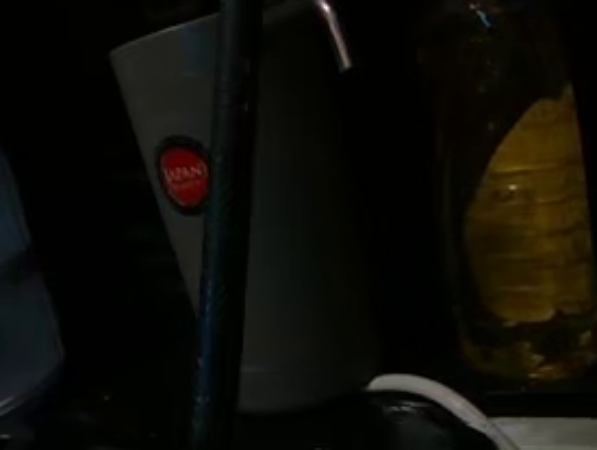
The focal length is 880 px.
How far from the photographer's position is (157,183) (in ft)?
1.71

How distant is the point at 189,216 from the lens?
509mm

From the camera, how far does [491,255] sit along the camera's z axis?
52.4 centimetres

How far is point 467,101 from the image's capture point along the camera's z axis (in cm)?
49.6

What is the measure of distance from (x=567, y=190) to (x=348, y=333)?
0.14m

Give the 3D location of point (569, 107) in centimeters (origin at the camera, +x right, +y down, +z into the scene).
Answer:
(13.8, -5.9, 47.9)

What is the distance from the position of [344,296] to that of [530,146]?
0.13m

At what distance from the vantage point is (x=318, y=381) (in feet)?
1.69

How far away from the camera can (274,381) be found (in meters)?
0.52

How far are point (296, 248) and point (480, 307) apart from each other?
0.12 metres

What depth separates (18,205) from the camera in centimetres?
65.3

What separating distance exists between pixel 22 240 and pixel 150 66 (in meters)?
0.23

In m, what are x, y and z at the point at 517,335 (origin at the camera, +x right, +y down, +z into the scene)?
(0.125, 0.065, 0.521)

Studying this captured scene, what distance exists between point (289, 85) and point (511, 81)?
11.5cm

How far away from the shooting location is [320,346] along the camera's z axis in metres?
0.51

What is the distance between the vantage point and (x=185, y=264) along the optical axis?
526 mm

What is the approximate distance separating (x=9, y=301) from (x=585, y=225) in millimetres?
401

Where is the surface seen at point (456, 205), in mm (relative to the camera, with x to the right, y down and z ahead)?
(90, -10, 526)
